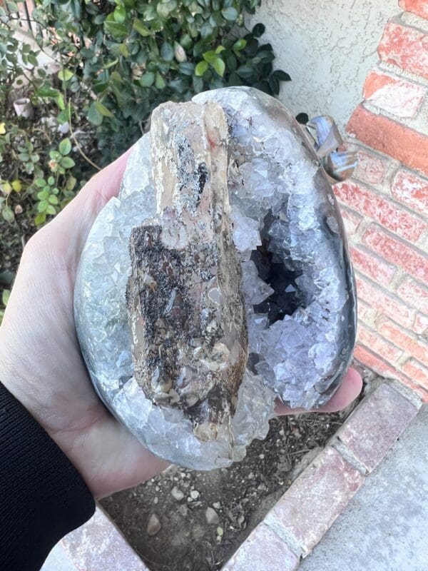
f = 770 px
[request] With the gripper opened to 30 mm, will the brown mineral inclusion fit between the fingers? Return a boolean.
[reply] False
[request] How far does the brown mineral inclusion extend at its longest? Roughly is fine. Use a full sentence.
[reply] The length of the brown mineral inclusion is about 137 mm.
